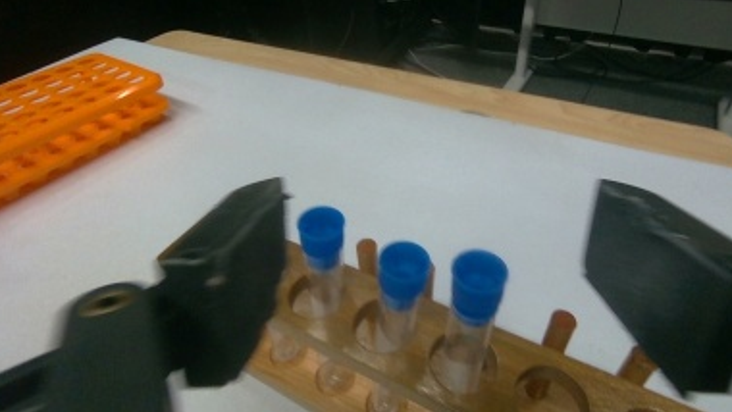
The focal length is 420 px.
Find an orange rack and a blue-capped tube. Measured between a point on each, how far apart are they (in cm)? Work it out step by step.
Orange rack: pixel (64, 112), depth ≈ 36.9 cm
Blue-capped tube: pixel (478, 266), depth ≈ 12.4 cm
Offset in the image plane ≈ 32.9 cm
Depth offset = 36.9 − 12.4 = 24.5 cm
Distance = √(offset in the image plane² + depth offset²) = √(32.9² + 24.5²) = 41.0 cm
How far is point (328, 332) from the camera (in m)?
0.152
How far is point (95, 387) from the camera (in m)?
0.046
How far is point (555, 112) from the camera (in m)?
0.455
